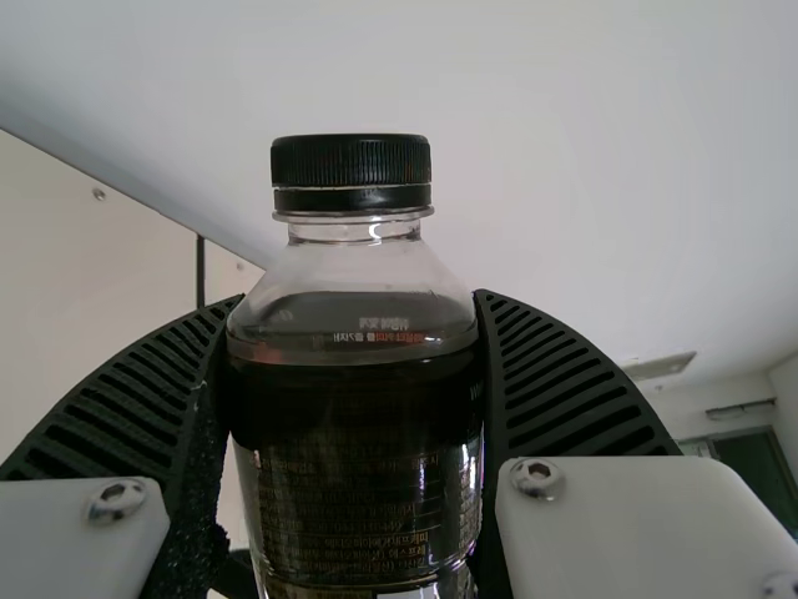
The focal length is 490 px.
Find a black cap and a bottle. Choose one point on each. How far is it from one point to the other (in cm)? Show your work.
Black cap: at (344, 171), depth ≈ 10.1 cm
Bottle: at (353, 392), depth ≈ 9.3 cm
Gap across the image ≈ 4.4 cm
Depth gap = 10.1 - 9.3 = 0.8 cm
Straight-line distance = √(gap across the image² + depth gap²) = √(4.4² + 0.8²) = 4.5 cm
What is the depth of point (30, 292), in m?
0.469
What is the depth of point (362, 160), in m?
0.101
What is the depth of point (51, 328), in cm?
48.0
